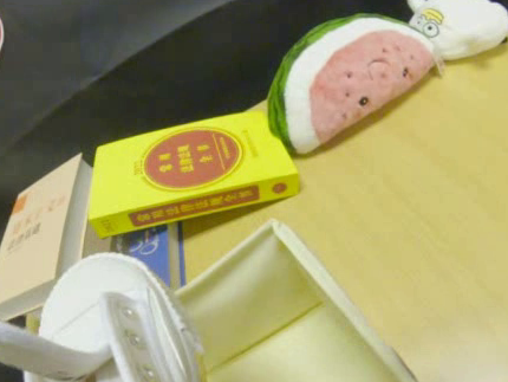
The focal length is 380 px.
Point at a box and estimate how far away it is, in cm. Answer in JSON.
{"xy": [212, 166], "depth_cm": 47.8}
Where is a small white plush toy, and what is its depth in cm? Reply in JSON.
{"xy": [458, 18], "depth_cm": 37.7}
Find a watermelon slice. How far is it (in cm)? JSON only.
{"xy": [359, 59], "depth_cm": 40.7}
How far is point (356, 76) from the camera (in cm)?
41.6
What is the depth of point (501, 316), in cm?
27.0
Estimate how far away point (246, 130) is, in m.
0.52
